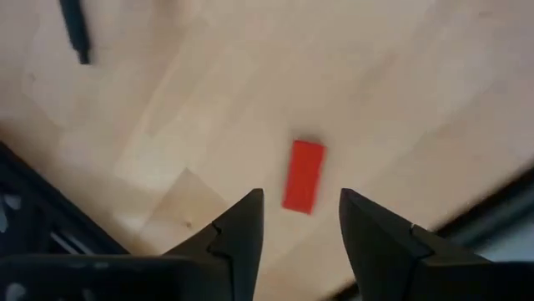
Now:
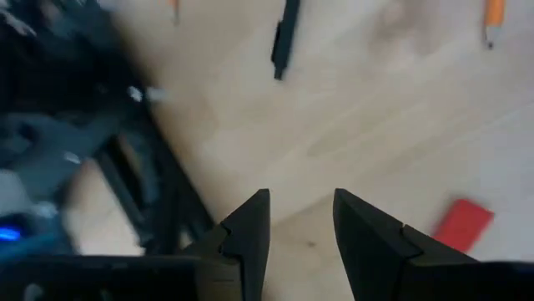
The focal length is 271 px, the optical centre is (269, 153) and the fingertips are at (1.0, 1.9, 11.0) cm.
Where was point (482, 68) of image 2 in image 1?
out of view
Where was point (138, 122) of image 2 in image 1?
out of view
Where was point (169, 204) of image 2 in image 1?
[30, 217]
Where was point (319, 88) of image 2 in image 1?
[130, 61]
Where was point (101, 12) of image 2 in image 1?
out of view
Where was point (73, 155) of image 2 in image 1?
out of view
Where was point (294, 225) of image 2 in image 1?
[169, 206]
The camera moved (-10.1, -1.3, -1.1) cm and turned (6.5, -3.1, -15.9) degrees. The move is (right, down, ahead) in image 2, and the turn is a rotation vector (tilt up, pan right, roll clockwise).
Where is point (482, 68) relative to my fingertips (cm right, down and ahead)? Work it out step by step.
Same point in image 1: out of view, so can't triangulate
Depth by eye ~ 16.3 cm
Right of the camera ~ 13.0 cm
Down from the camera ~ -5.1 cm
From the fingertips = (right, down, depth) - fingertips = (13.0, -5.1, 16.3) - (1.0, 1.9, 11.0) = (12.0, -7.0, 5.3) cm
Would closing now pinch that exact spot? no
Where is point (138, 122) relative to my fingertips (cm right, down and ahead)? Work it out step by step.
Same point in image 1: out of view, so can't triangulate
Depth by eye ~ 24.0 cm
Right of the camera = (x - centre x) * depth / focal length = (138 - 269) * 24.0 / 271 = -11.6 cm
Down from the camera = (y - centre y) * depth / focal length = (122 - 153) * 24.0 / 271 = -2.7 cm
From the fingertips = (right, down, depth) - fingertips = (-11.6, -2.7, 24.0) - (1.0, 1.9, 11.0) = (-12.6, -4.6, 13.0) cm
Would closing now pinch that exact spot? no
